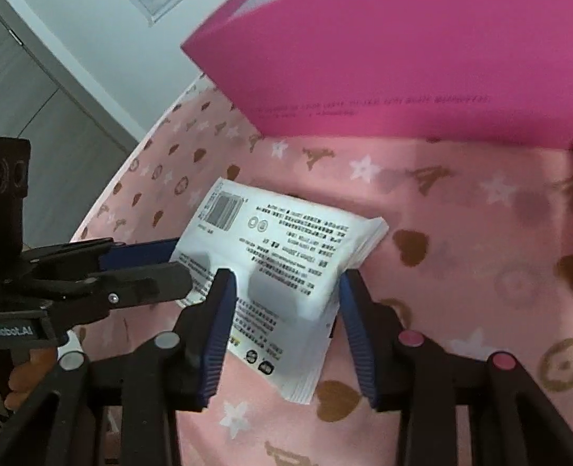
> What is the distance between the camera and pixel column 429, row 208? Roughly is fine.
139mm
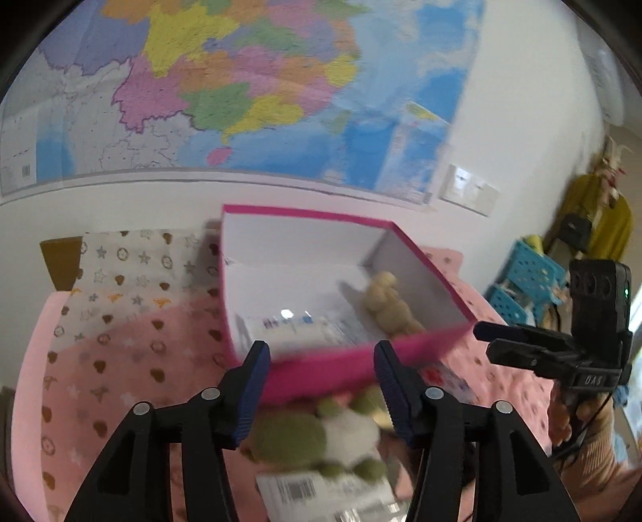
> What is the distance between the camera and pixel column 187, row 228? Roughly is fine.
330mm
